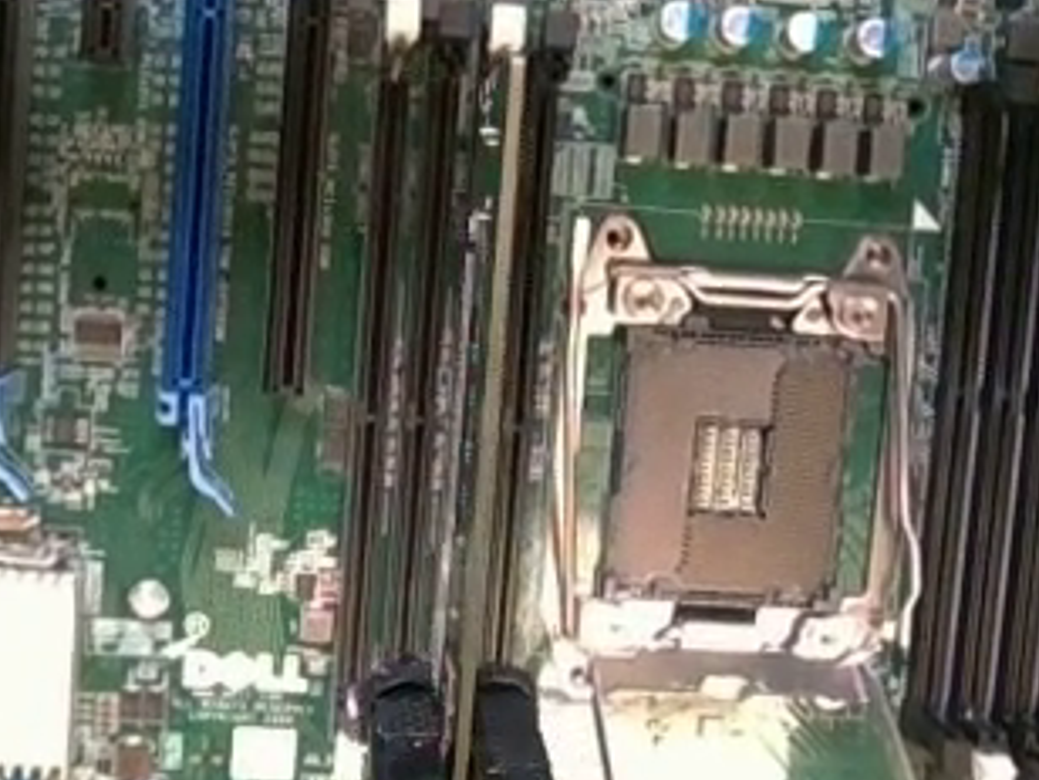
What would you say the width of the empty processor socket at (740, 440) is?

0.048 metres

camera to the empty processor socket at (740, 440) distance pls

0.284 metres

